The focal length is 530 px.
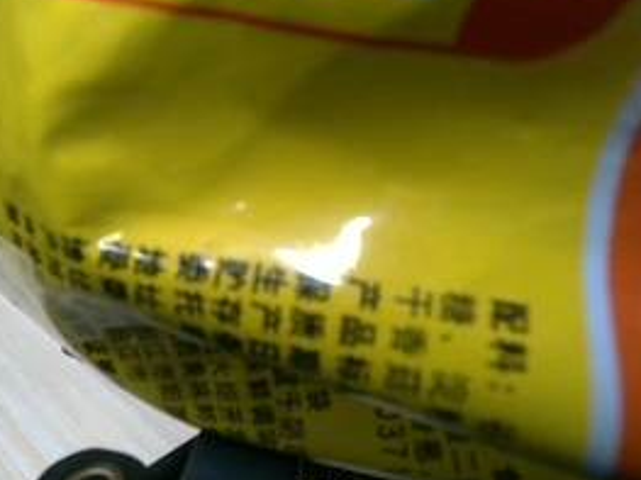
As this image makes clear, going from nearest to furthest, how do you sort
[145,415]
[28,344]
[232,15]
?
[232,15] < [145,415] < [28,344]

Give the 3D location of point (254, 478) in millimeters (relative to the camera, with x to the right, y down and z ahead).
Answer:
(-8, 28, 61)

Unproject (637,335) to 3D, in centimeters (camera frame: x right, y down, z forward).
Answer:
(2.6, 0.8, 4.7)

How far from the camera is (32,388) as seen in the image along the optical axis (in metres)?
0.263

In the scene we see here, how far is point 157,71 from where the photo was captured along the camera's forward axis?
0.047m

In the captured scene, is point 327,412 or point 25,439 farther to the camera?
point 25,439

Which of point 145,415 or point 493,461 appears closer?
point 493,461

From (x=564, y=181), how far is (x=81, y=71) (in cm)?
4.5

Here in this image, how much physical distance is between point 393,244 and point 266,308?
0.043 ft

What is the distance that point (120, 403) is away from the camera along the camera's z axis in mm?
258

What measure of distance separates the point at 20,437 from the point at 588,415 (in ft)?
0.856

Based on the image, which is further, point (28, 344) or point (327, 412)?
point (28, 344)

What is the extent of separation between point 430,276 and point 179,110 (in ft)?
0.091

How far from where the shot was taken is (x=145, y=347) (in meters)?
0.058

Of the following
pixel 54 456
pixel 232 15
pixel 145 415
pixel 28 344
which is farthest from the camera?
pixel 28 344

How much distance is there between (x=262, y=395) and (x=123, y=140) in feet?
0.103

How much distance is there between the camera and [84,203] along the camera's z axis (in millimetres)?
50

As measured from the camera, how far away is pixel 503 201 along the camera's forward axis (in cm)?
5.1

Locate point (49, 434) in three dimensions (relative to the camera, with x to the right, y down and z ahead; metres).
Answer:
(-0.128, 0.093, 0.236)

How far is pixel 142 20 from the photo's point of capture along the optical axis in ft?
0.149

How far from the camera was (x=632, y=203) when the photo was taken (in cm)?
4.9

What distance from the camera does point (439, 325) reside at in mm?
48
